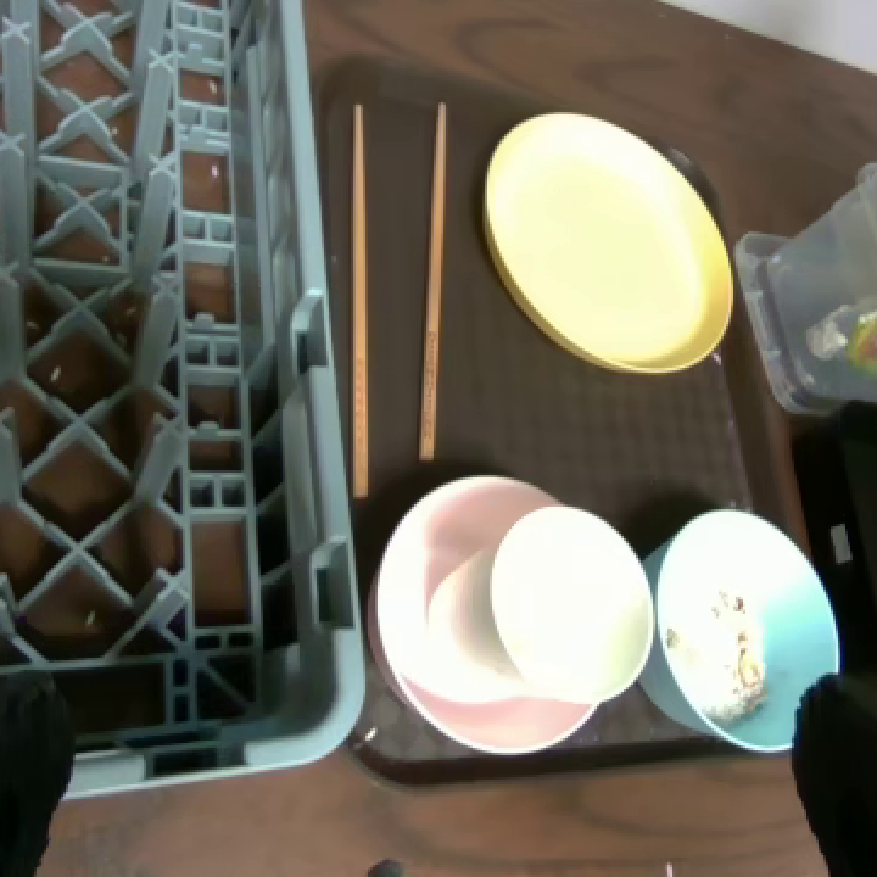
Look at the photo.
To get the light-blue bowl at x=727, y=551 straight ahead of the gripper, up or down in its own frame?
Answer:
It's down in the gripper's frame.
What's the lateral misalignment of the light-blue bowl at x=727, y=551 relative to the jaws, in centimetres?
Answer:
Best guess: 17.0 centimetres right.
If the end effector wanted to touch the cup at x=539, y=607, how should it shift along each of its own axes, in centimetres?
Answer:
Shift 4.6 centimetres right, 12.2 centimetres down and 17.7 centimetres forward.
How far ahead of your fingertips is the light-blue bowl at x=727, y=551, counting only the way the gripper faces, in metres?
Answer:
Approx. 0.298 metres.
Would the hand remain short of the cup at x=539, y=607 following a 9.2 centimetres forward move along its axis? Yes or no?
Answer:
Yes.
